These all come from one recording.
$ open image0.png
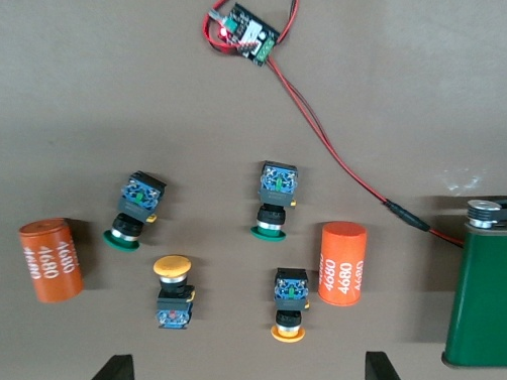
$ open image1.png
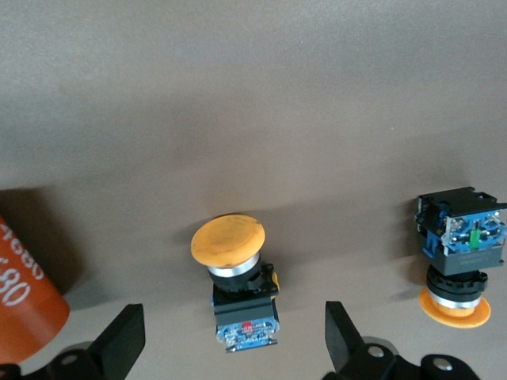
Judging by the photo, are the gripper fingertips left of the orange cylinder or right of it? Right
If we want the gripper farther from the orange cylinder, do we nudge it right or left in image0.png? Right
